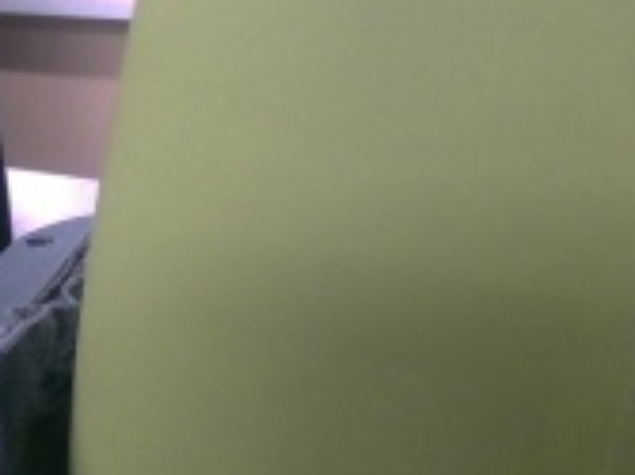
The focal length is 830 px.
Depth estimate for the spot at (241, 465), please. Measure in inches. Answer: Maybe 2.4 inches.
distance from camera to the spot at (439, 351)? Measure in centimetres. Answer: Depth: 5.7 centimetres.
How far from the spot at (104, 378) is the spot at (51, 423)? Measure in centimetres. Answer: My estimate is 1.8 centimetres.
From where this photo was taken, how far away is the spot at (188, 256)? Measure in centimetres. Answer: Around 6.1 centimetres.
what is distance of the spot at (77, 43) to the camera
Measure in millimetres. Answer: The depth is 1524 millimetres.
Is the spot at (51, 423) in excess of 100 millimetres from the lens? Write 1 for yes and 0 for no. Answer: 0
